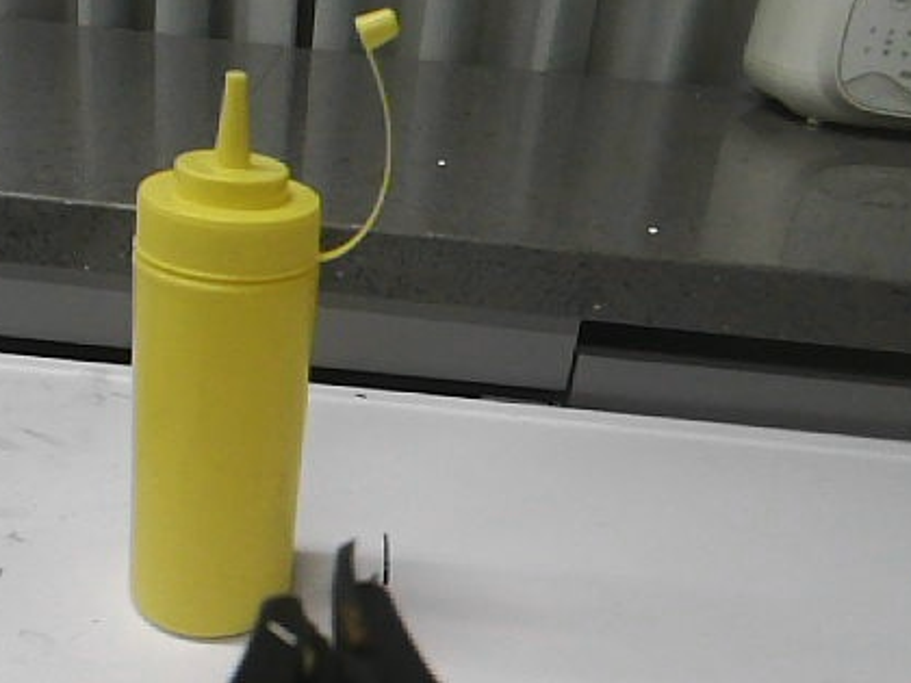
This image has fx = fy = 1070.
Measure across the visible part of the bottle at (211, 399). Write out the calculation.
Actual span ≈ 17.5 cm
Opposite edges: (160, 625), (268, 156)
Apparent span = √((268 - 160)² + (625 - 156)²) = 481 px
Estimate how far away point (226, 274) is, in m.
0.334
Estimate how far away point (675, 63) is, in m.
1.117
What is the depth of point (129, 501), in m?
0.480
